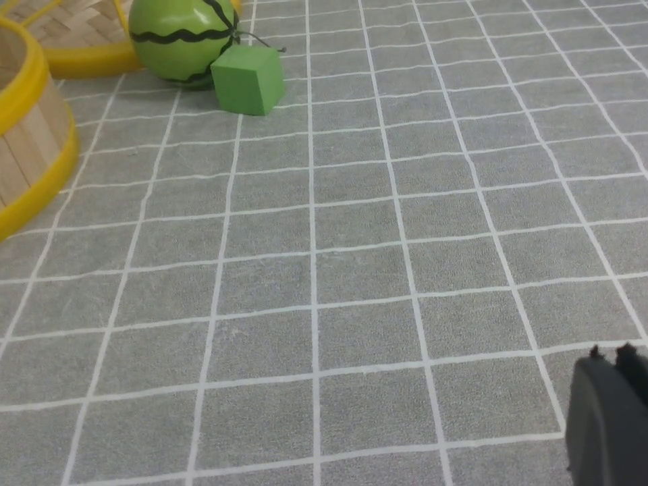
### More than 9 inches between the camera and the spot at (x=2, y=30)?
yep

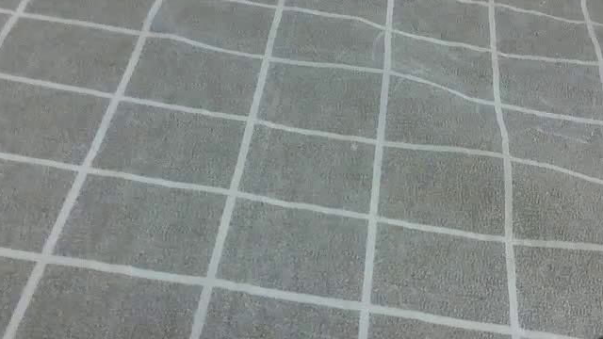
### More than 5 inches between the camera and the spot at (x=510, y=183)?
yep

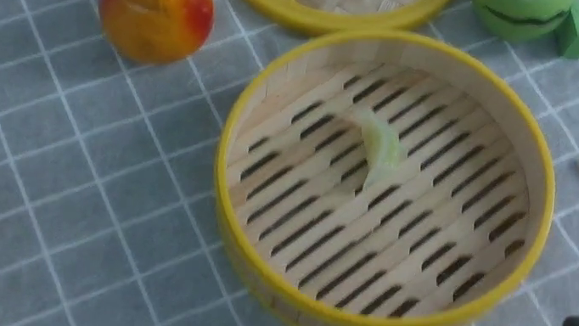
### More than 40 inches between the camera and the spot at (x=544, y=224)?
nope

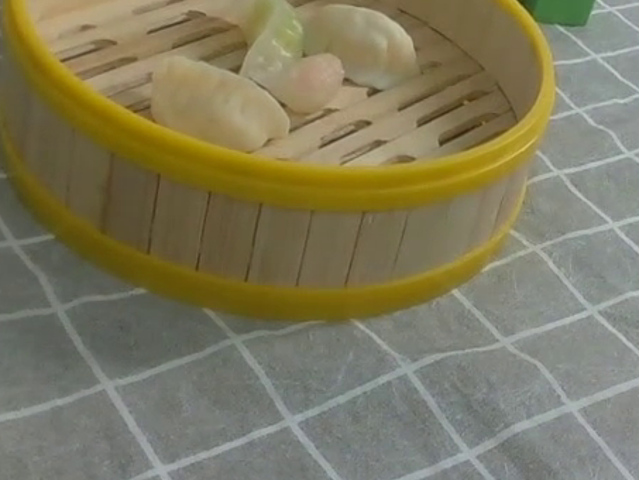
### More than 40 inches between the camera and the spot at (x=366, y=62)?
nope

